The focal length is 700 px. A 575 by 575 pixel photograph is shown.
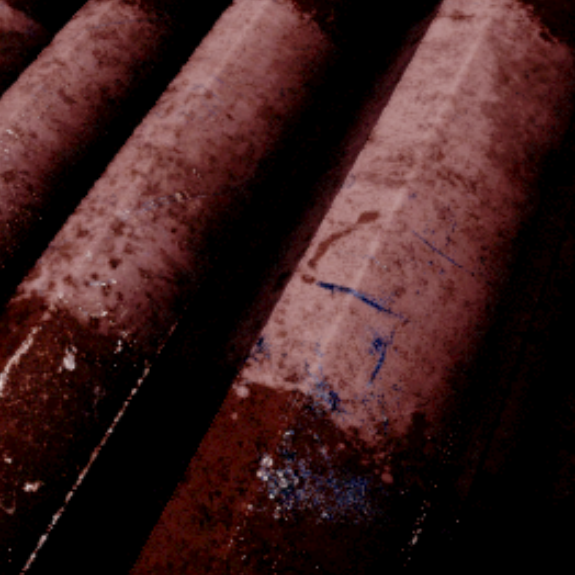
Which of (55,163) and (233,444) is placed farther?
(55,163)

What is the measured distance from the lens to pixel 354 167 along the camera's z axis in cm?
122

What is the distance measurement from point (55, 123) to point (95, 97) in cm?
13

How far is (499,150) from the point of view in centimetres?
127

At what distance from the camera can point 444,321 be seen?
1.13 metres

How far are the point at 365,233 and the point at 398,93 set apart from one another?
319mm

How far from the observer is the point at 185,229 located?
1.36 meters

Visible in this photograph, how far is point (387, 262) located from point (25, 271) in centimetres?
82

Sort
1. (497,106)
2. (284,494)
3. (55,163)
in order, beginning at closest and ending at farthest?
(284,494)
(497,106)
(55,163)

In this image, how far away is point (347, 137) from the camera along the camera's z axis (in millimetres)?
1374

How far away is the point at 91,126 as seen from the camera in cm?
169

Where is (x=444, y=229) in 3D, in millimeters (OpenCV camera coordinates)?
(234, -100, 1178)

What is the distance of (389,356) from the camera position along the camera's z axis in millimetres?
1080

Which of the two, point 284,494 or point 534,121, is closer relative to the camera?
point 284,494

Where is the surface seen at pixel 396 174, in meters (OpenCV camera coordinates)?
(0.17, -0.19, 1.19)

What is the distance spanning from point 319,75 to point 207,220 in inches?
18.2

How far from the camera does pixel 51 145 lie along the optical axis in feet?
5.37

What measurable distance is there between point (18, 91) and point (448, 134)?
42.4 inches

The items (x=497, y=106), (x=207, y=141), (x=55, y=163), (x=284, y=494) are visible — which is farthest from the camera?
(x=55, y=163)

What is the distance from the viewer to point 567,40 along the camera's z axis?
1406 mm

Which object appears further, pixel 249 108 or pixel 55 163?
pixel 55 163

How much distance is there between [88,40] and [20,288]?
0.82 meters

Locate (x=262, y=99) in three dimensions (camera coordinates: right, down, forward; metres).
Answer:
(-0.06, -0.41, 1.51)
